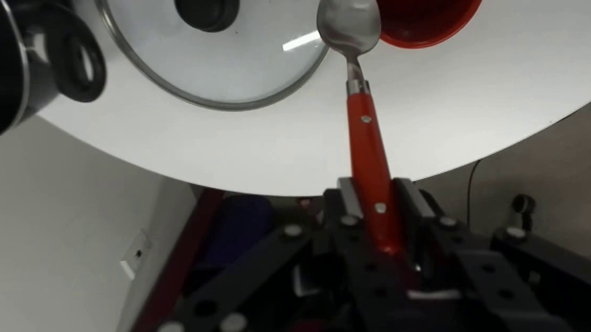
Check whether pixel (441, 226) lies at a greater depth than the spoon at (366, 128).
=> no
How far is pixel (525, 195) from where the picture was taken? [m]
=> The camera is 1.160 m from pixel (525, 195).
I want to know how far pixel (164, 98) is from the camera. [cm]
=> About 44.7 cm.
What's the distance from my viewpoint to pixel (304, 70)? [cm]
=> It's about 40.5 cm away.
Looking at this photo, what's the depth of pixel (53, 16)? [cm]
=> Its depth is about 31.9 cm.
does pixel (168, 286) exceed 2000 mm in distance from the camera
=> no
